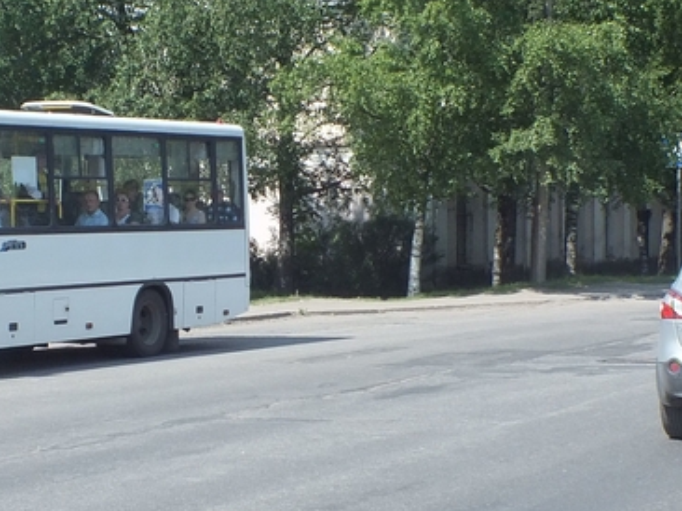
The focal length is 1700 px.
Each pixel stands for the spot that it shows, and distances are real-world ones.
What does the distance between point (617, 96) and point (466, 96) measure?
3.15 meters

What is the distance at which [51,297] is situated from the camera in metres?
19.5

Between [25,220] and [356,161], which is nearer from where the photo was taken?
[25,220]

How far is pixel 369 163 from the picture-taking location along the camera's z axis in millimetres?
35260

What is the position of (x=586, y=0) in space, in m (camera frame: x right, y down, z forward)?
(5.36, -5.58, 38.06)

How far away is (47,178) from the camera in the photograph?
19524 millimetres

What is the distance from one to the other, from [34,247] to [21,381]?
5.93 ft

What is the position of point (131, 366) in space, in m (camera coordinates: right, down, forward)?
(-2.47, 1.31, 19.92)

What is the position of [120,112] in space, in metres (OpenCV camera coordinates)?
(-4.47, -2.89, 34.27)

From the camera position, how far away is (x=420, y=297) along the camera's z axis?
37.0m

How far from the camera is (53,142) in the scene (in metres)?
19.7

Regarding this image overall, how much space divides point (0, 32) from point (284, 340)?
13366 millimetres

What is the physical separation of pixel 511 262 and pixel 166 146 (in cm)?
2612

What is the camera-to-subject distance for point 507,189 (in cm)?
3845

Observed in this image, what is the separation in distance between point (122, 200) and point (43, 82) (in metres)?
15.8

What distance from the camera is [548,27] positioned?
34486mm

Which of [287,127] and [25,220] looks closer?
[25,220]

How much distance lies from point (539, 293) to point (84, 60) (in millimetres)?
10982

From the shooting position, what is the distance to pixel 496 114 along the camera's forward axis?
35.7 meters

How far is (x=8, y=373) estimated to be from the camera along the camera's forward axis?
62.9 ft
